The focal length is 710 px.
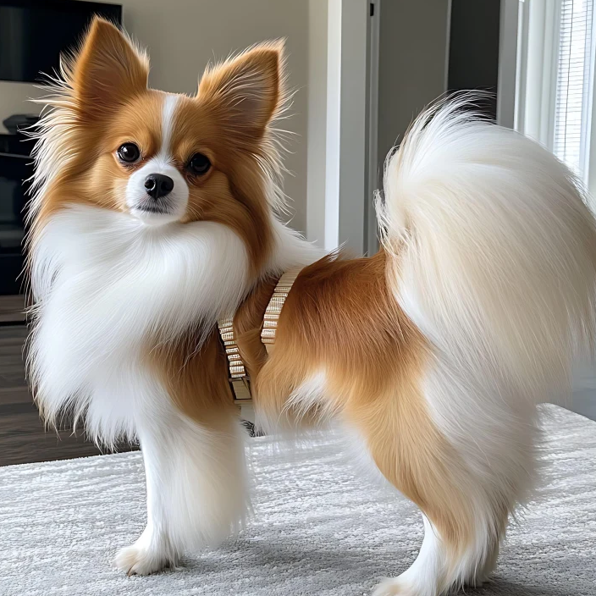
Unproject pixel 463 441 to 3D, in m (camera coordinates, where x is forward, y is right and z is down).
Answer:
(1.01, 0.23, 0.20)

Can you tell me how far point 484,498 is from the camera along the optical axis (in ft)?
3.38

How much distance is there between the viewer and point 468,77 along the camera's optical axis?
361cm

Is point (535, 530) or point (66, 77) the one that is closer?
point (66, 77)

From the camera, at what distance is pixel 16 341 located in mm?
3277

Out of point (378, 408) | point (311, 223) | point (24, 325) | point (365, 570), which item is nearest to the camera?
point (378, 408)

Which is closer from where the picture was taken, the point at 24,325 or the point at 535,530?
the point at 535,530

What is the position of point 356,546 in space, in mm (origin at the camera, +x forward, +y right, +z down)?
(1367, 113, 476)

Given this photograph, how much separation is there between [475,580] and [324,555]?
0.93ft

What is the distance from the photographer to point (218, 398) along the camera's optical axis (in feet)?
3.97

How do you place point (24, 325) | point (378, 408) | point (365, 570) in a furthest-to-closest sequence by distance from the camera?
point (24, 325) → point (365, 570) → point (378, 408)

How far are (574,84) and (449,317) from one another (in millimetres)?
5772

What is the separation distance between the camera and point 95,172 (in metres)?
1.15

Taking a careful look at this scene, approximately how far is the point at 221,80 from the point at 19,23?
3584mm

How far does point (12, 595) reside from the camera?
1.18 meters

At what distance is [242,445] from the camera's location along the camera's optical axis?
1.30m

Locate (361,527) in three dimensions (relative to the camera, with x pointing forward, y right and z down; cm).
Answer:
(144, 13, 47)

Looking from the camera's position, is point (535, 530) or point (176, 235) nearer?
point (176, 235)

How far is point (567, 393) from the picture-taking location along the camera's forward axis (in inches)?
42.0

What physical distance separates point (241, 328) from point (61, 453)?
989 millimetres

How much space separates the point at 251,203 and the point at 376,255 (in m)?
0.23

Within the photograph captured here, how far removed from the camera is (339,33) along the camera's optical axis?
11.7 ft

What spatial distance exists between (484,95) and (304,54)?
5.82ft
